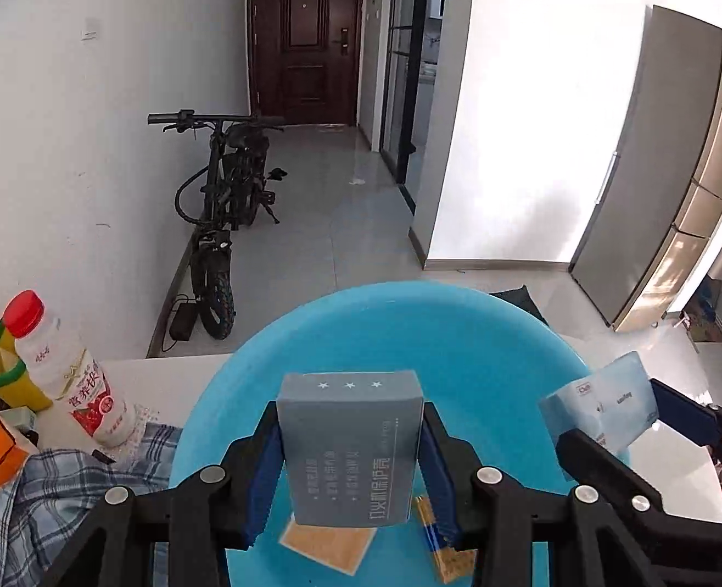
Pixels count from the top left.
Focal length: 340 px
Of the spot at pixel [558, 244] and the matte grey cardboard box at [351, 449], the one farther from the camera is the spot at pixel [558, 244].
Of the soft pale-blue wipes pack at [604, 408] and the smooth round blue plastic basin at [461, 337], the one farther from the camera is the smooth round blue plastic basin.
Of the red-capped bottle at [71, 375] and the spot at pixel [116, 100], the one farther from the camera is the spot at pixel [116, 100].
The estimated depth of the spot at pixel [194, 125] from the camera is 87 cm.
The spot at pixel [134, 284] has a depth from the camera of 109 cm.
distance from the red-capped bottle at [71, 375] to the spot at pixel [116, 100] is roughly 117 cm
